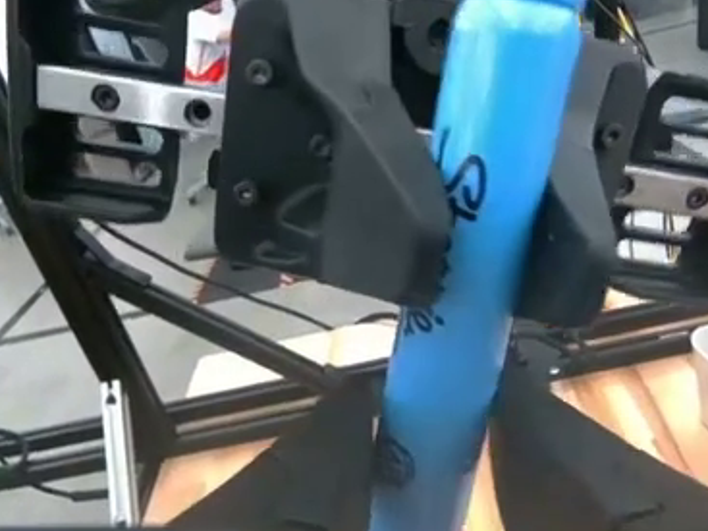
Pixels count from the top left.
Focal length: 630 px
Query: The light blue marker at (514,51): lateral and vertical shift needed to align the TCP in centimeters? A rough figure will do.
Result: Right: 1 cm, then up: 6 cm.
